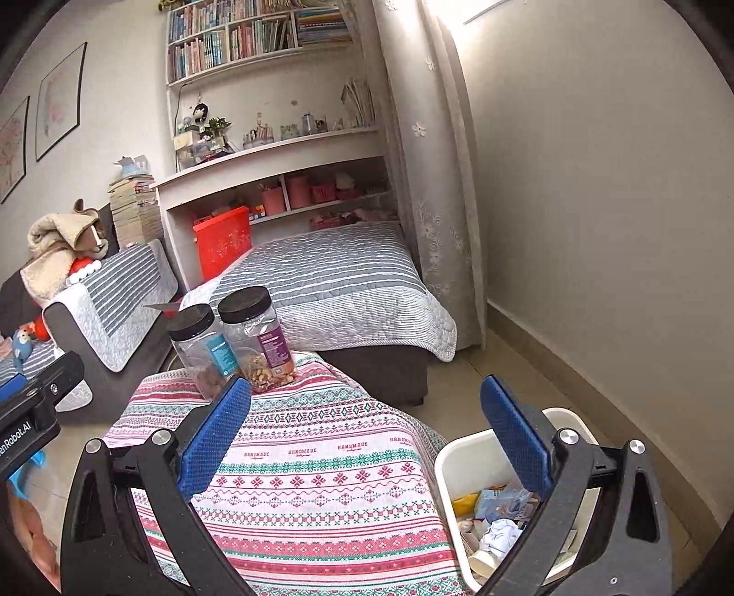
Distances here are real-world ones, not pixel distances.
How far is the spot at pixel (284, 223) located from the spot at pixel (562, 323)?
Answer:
A string stretched from the spot at pixel (284, 223) to the spot at pixel (562, 323) would measure 125.1 centimetres.
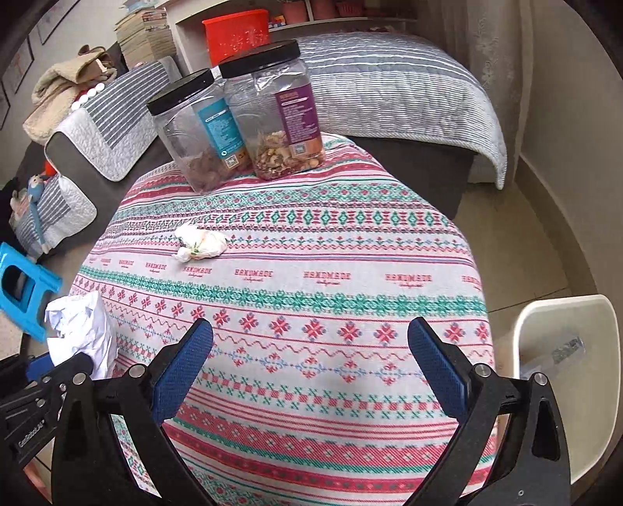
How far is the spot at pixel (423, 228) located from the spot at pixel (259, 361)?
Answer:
A string stretched from the spot at pixel (423, 228) to the spot at pixel (259, 361) would measure 19.4 centimetres.
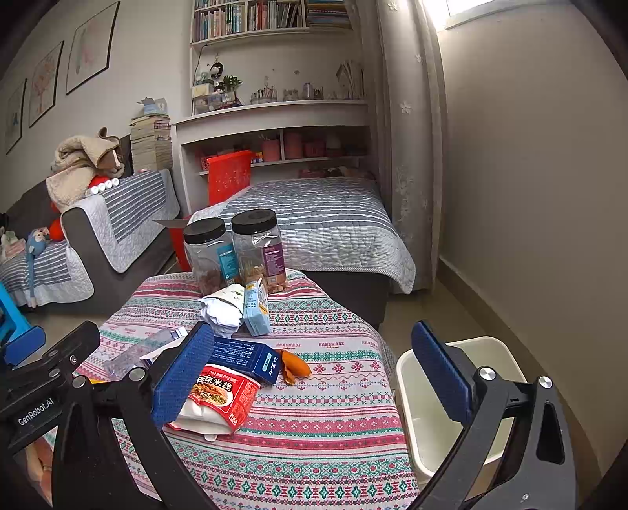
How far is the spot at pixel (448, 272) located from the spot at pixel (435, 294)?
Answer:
A string stretched from the spot at pixel (448, 272) to the spot at pixel (435, 294) would measure 10.9 centimetres.
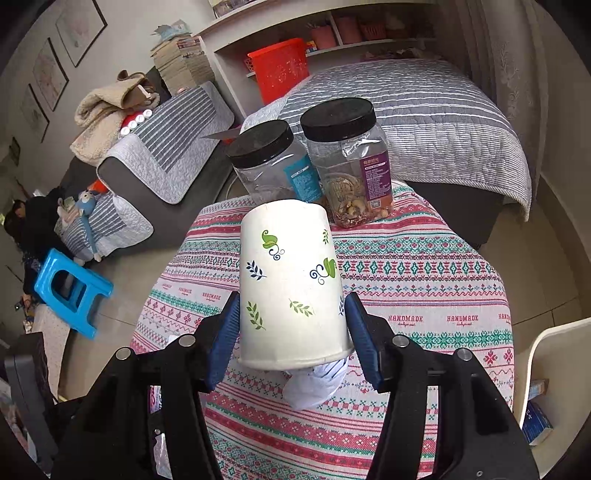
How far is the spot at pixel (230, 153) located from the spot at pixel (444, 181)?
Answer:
A string stretched from the spot at pixel (230, 153) to the spot at pixel (444, 181) would measure 34.4 centimetres.
